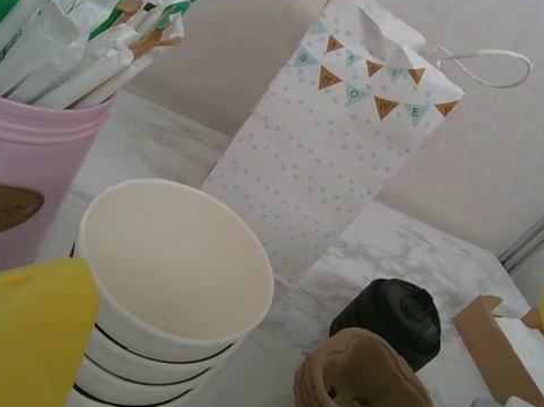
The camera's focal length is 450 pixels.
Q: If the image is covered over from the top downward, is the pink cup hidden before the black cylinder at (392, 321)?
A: Yes
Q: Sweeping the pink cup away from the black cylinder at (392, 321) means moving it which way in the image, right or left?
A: Left
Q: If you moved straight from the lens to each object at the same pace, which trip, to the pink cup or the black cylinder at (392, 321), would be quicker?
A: The pink cup
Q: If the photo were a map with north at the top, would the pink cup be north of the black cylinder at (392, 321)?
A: Yes
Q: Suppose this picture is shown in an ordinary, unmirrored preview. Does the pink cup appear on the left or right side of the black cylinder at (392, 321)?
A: Left
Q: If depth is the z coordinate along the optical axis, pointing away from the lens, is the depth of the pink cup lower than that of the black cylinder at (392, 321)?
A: Yes
